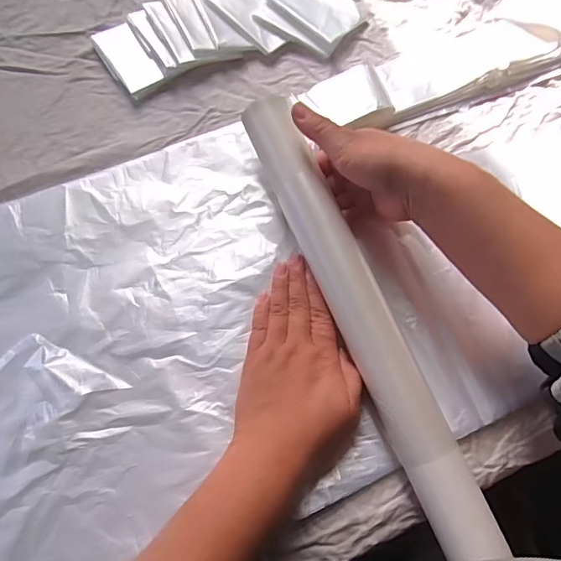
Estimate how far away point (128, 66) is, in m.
0.43
